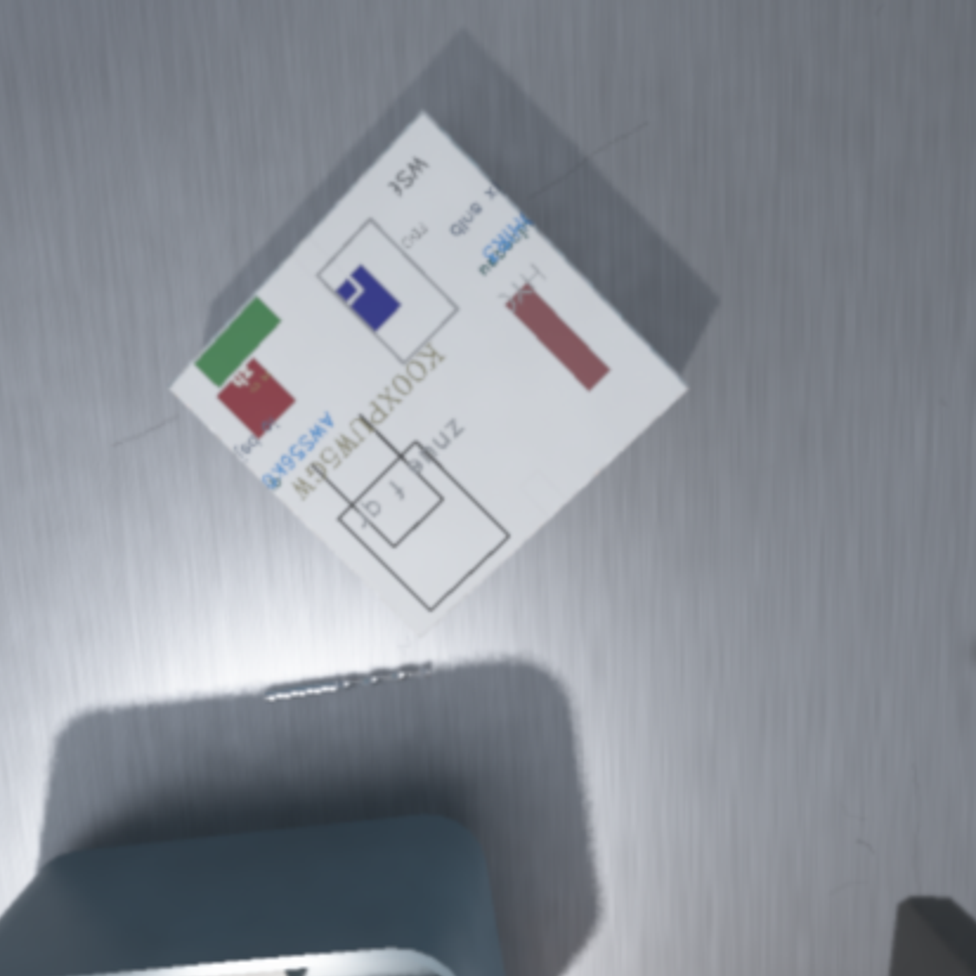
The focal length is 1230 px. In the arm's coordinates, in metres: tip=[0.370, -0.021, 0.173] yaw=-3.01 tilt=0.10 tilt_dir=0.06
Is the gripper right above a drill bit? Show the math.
Drill bit: at (341, 684)
Going straight down, the gripper lands at: (494, 532)
Offset right in the picture: about -0.044 m
Offset up in the picture: about -0.053 m
Picture right, in the arm's axes = (cos(yaw), sin(yaw)) = (cos(-3.01), sin(-3.01)) = (-0.991, -0.131)
Picture up, in the arm's axes = (-sin(yaw), cos(yaw)) = (0.131, -0.991)
Move = offset right * picture right + offset up * picture up = -0.044 * (-0.991, -0.131) + (-0.053) * (0.131, -0.991) = (0.037, 0.058) m
Target = tip + move = (0.370, -0.021) + (0.037, 0.058) = (0.407, 0.037) m
Length of the move = sqrt(0.037^2 + 0.058^2) = 0.069 m
Lined up (within 0.02 m)? 0.069 >= 0.02, so no
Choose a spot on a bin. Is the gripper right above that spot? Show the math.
Bin: at (232, 920)
Going straight down, the gripper lands at: (494, 532)
Offset right in the picture: about -0.064 m
Offset up in the picture: about -0.101 m
Picture right, in the arm's axes = (cos(yaw), sin(yaw)) = (cos(-3.01), sin(-3.01)) = (-0.991, -0.131)
Picture up, in the arm's axes = (-sin(yaw), cos(yaw)) = (0.131, -0.991)
Move = offset right * picture right + offset up * picture up = -0.064 * (-0.991, -0.131) + (-0.101) * (0.131, -0.991) = (0.050, 0.108) m
Target = tip + move = (0.370, -0.021) + (0.050, 0.108) = (0.420, 0.087) m
Length of the move = sqrt(0.050^2 + 0.108^2) = 0.119 m
Lined up (within 0.02 m)? 0.119 >= 0.02, so no
